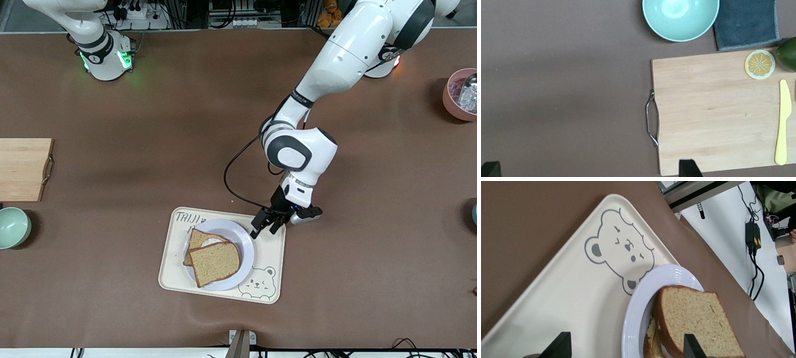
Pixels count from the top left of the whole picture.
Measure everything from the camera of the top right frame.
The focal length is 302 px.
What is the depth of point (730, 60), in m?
0.57
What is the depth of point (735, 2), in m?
0.56
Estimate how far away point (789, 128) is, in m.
0.59
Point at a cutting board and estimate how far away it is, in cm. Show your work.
Position in the image: (734, 113)
Edge pixels: (734, 52), (745, 168)
Span in pixels = sqrt((745 - 734)^2 + (168 - 52)^2) = 117 px
True span ≈ 23.5 cm
Depth = focal length * true span / span in pixels = 302 * 23.5 / 117 = 60.7 cm
